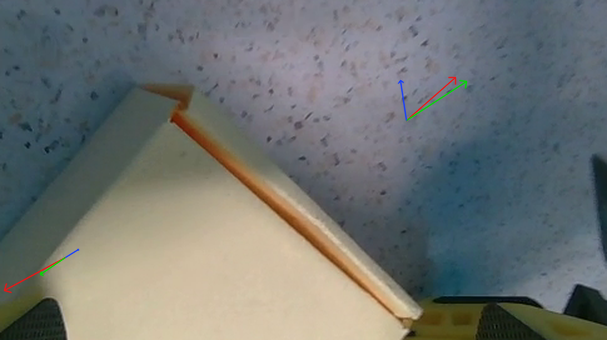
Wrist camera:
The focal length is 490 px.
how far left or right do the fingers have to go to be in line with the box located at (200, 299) Seen from the wrist camera, the box located at (200, 299) is offset from the fingertips by 1.6 cm to the left.
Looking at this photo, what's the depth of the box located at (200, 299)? The box located at (200, 299) lies at roughly 11.5 cm from the camera.
